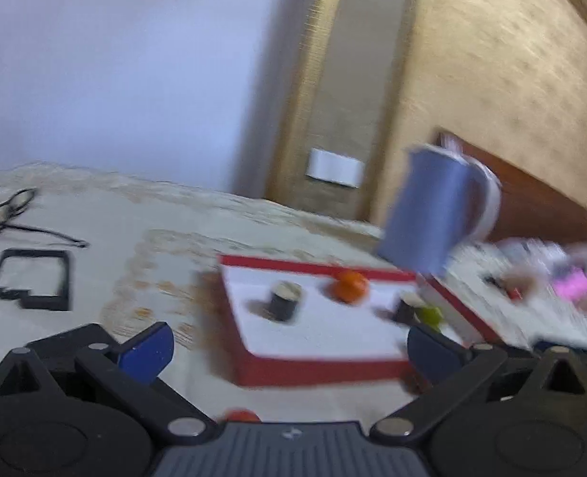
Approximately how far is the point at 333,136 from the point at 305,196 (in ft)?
0.700

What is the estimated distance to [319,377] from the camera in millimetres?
271

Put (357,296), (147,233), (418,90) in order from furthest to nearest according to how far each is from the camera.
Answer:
(418,90), (147,233), (357,296)

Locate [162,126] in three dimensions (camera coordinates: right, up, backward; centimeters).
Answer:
(-39.6, 33.9, -98.8)

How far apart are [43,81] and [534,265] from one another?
1.356 m

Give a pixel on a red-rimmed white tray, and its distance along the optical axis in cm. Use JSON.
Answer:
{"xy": [325, 369], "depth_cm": 26.8}

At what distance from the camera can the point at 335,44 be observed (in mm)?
996

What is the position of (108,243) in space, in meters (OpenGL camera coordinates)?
(-0.247, -0.006, -0.431)

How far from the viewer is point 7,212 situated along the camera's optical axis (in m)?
0.379

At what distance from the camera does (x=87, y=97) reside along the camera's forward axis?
2.847 ft

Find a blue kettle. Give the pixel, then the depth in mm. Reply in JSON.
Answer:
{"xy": [440, 209], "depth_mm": 605}

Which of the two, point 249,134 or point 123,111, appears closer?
point 123,111

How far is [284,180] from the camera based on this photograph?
1080mm

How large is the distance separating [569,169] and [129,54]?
8.021 ft

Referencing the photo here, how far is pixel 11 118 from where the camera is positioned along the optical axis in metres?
0.785

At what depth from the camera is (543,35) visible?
1339mm

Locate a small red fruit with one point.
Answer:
(242, 415)

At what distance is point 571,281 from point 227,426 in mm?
1928

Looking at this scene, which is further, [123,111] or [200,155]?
[200,155]

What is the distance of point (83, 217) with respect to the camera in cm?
48.8
